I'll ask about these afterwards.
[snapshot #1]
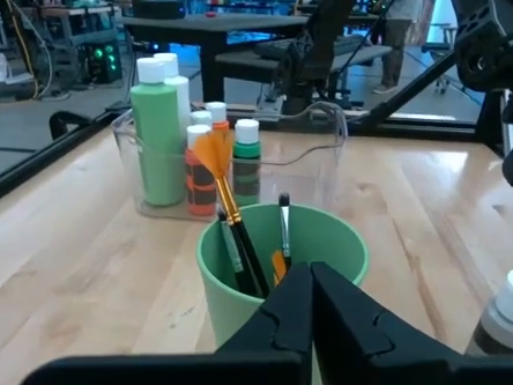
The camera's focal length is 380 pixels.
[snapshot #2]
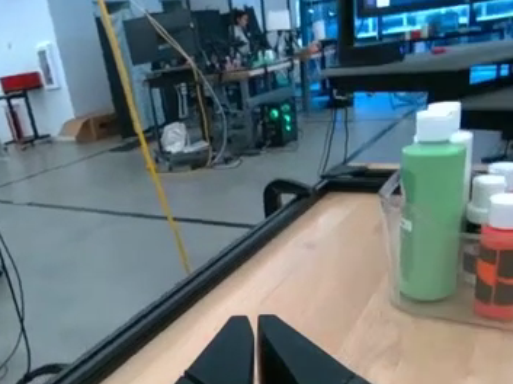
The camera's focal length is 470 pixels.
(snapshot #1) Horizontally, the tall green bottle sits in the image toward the left.
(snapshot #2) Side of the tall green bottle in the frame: right.
